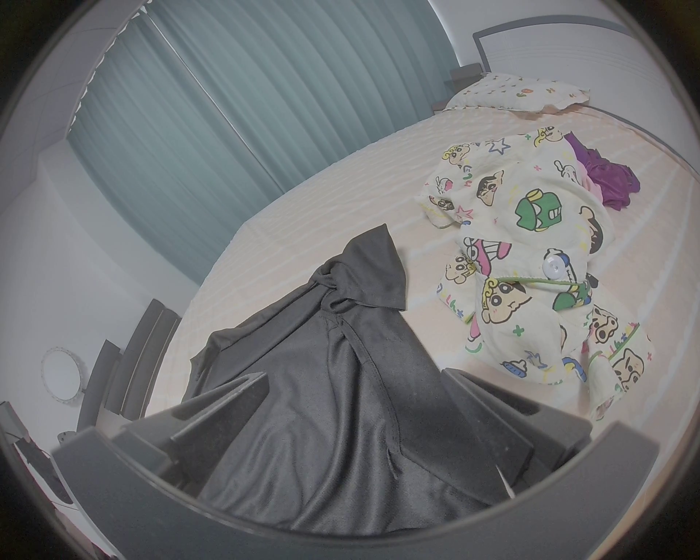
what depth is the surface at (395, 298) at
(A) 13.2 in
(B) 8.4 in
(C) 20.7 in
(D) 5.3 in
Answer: B
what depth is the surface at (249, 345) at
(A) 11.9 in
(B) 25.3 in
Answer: A
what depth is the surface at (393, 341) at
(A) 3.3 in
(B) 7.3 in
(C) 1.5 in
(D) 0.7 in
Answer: B
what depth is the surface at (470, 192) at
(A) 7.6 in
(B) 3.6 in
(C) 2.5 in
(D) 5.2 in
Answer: A
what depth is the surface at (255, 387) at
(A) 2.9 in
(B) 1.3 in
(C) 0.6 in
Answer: A
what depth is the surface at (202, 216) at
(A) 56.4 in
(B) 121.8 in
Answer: A
